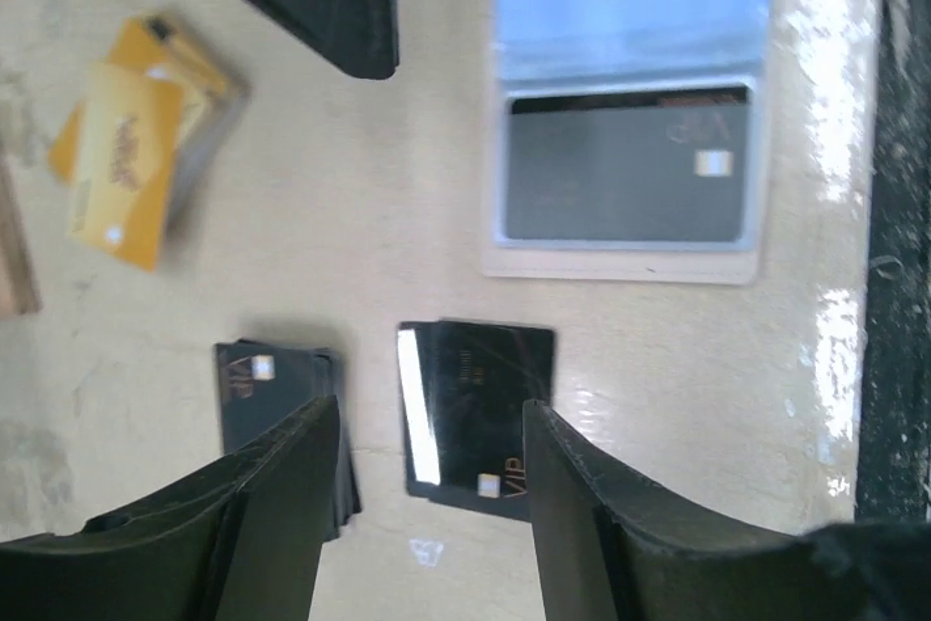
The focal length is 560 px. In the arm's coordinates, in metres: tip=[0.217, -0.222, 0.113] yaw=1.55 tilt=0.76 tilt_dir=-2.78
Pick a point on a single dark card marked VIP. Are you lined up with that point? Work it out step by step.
Single dark card marked VIP: at (477, 408)
Where the gripper would land if lowered straight down: (513, 343)
Error right in the image ≈ -0.015 m
Error up in the image ≈ -0.030 m
Image right, in the arm's axes = (cos(yaw), sin(yaw)) = (cos(1.55), sin(1.55)) = (0.021, 1.000)
Image up, in the arm's axes = (-sin(yaw), cos(yaw)) = (-1.000, 0.021)
Move = error right * image right + error up * image up = -0.015 * (0.021, 1.000) + (-0.030) * (-1.000, 0.021) = (0.030, -0.016) m
New position = tip + move = (0.217, -0.222) + (0.030, -0.016) = (0.247, -0.238) m
Length of the move = sqrt(0.030^2 + (-0.016)^2) = 0.034 m
Lined up (within 0.02 m)? 0.034 >= 0.02, so no
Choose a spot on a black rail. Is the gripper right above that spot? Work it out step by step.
Black rail: at (929, 263)
Where the gripper would land if lowered straight down: (513, 343)
Error right in the image ≈ 0.147 m
Error up in the image ≈ 0.038 m
Image right, in the arm's axes = (cos(yaw), sin(yaw)) = (cos(1.55), sin(1.55)) = (0.021, 1.000)
Image up, in the arm's axes = (-sin(yaw), cos(yaw)) = (-1.000, 0.021)
Move = error right * image right + error up * image up = 0.147 * (0.021, 1.000) + 0.038 * (-1.000, 0.021) = (-0.035, 0.148) m
New position = tip + move = (0.217, -0.222) + (-0.035, 0.148) = (0.182, -0.074) m
Length of the move = sqrt((-0.035)^2 + 0.148^2) = 0.152 m
Lined up (within 0.02 m)? 0.152 >= 0.02, so no
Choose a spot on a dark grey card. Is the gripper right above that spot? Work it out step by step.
Dark grey card: at (626, 170)
Where the gripper would land if lowered straight down: (513, 343)
Error right in the image ≈ 0.044 m
Error up in the image ≈ 0.071 m
Image right, in the arm's axes = (cos(yaw), sin(yaw)) = (cos(1.55), sin(1.55)) = (0.021, 1.000)
Image up, in the arm's axes = (-sin(yaw), cos(yaw)) = (-1.000, 0.021)
Move = error right * image right + error up * image up = 0.044 * (0.021, 1.000) + 0.071 * (-1.000, 0.021) = (-0.070, 0.045) m
New position = tip + move = (0.217, -0.222) + (-0.070, 0.045) = (0.147, -0.177) m
Length of the move = sqrt((-0.070)^2 + 0.045^2) = 0.083 m
Lined up (within 0.02 m)? 0.083 >= 0.02, so no
